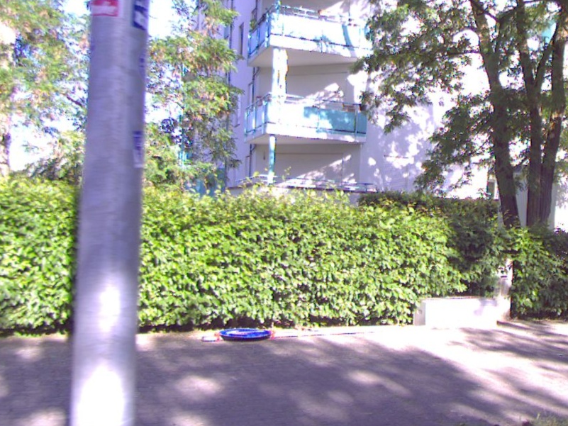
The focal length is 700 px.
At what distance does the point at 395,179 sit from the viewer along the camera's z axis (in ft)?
82.5

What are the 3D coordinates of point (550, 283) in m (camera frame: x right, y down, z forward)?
(3.88, 0.97, 9.75)

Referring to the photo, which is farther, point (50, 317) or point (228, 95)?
point (228, 95)

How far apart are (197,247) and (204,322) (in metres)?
1.10

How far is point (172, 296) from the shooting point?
24.9ft

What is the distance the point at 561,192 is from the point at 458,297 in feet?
40.0

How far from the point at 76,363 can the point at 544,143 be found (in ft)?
40.9

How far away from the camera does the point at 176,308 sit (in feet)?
25.3

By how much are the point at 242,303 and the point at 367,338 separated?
1457 mm

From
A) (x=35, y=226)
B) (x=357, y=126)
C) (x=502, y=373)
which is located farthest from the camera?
(x=357, y=126)

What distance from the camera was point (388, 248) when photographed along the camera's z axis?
8566 mm

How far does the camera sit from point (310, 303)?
332 inches

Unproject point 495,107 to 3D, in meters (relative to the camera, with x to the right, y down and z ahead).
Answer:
(4.99, -2.40, 16.18)

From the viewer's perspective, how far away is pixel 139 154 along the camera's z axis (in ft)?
6.64

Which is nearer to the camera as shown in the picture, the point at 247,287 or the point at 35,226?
the point at 35,226

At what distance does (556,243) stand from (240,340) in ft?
16.6

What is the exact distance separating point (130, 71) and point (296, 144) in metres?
23.9

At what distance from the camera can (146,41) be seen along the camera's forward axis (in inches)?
76.8

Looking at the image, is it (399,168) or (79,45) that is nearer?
(79,45)

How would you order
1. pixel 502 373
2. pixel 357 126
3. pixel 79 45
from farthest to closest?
pixel 357 126 → pixel 502 373 → pixel 79 45

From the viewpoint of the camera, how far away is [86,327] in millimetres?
7653

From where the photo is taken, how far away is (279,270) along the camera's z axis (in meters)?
8.01

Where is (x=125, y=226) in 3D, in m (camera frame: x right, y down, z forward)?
(-0.43, 0.04, 1.98)
